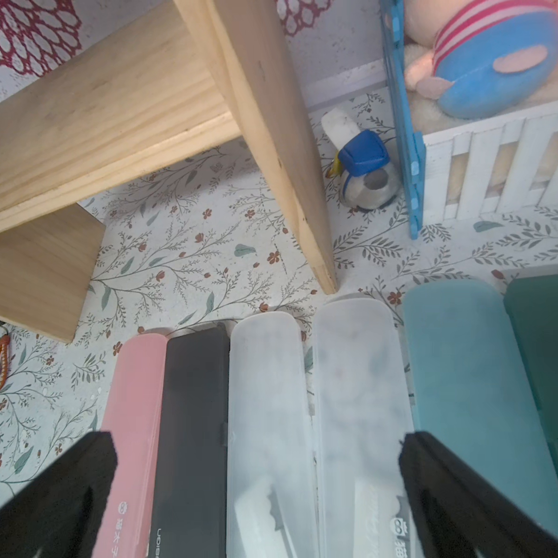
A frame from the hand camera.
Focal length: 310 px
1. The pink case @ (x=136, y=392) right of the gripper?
no
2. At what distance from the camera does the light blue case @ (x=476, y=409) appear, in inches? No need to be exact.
9 inches
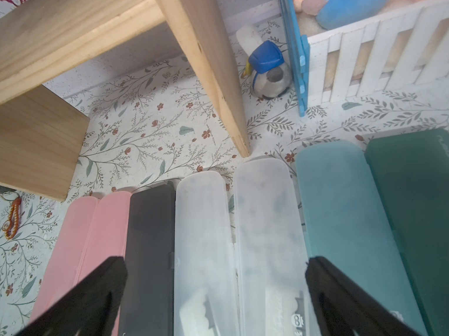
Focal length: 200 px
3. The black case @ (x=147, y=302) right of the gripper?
no
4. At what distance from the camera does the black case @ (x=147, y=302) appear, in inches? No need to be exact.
9 inches
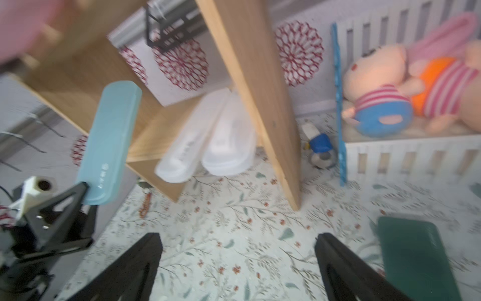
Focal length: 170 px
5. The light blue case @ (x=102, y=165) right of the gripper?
no
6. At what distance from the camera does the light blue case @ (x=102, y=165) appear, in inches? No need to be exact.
11 inches
